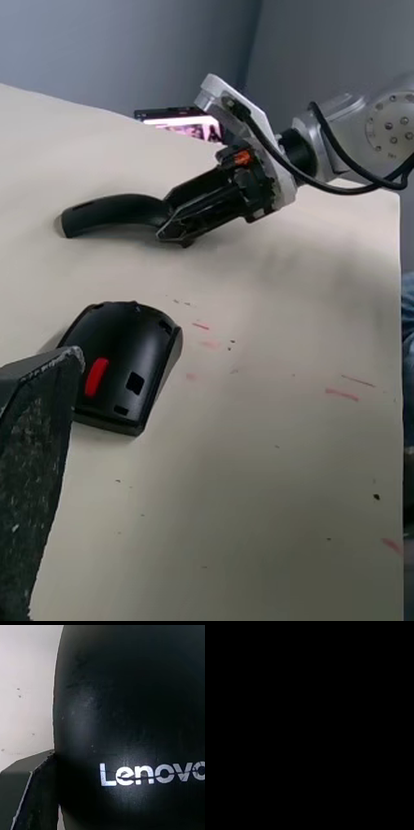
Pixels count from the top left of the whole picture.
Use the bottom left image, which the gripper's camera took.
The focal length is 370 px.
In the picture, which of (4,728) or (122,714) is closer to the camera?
(122,714)

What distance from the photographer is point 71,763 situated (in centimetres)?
9.5

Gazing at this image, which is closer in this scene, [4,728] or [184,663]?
[184,663]

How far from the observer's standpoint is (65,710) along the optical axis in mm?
101

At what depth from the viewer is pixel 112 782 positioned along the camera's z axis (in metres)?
0.088

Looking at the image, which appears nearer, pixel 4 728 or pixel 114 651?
pixel 114 651

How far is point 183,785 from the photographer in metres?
0.085

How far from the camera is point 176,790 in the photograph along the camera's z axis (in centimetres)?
8.5

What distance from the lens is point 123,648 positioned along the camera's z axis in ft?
0.328

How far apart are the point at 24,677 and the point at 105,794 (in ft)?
0.209

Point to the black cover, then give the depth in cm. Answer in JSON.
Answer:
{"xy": [153, 721], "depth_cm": 8.9}

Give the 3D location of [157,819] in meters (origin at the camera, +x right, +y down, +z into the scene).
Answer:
(0.013, 0.022, 0.085)

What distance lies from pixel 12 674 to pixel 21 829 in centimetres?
8.0

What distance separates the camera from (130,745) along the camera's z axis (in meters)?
0.088

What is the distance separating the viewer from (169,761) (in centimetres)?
8.6

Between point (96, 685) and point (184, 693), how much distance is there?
2.3cm

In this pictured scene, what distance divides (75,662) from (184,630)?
3.1 cm

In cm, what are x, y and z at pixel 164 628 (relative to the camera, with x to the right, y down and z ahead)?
(1.7, -2.8, 10.2)
